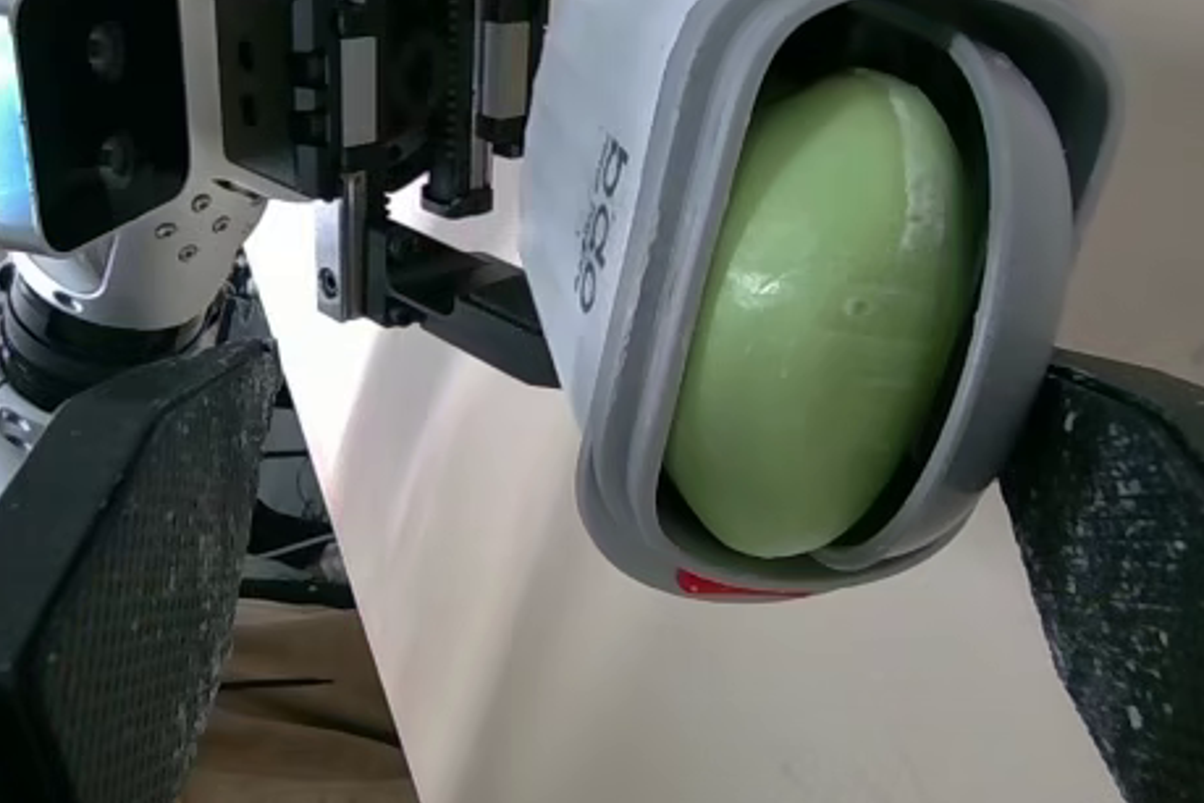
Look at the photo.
The length of the green soap is about 4.0 cm.
The distance from the camera to the green soap comes out to 7.6 cm.
The green soap measures 1.9 cm across.
